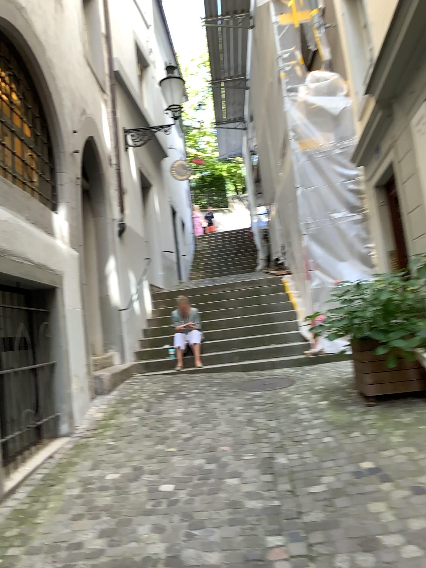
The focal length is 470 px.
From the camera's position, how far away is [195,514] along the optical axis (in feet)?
8.61

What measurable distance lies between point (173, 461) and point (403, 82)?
3721 mm

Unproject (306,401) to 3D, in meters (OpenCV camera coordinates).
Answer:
(0.87, 1.13, 4.49)

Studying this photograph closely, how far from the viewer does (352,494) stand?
259cm

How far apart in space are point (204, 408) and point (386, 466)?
7.39ft

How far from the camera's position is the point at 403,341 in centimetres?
396

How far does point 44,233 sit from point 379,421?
341cm

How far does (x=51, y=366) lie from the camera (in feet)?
14.8

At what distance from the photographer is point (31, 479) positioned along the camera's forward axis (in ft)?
11.2

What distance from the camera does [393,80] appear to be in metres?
4.19

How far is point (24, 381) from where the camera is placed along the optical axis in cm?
410

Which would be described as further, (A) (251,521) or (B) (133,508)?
(B) (133,508)

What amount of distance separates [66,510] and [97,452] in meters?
0.99

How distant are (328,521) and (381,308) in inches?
82.3

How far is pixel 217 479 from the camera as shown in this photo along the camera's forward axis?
3057mm

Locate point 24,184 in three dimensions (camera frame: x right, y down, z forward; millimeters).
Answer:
(-1722, -893, 4305)

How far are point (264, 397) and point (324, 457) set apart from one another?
176cm

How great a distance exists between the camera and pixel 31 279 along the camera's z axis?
13.4ft

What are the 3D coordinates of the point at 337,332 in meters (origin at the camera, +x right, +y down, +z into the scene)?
(1.06, 0.43, 4.07)
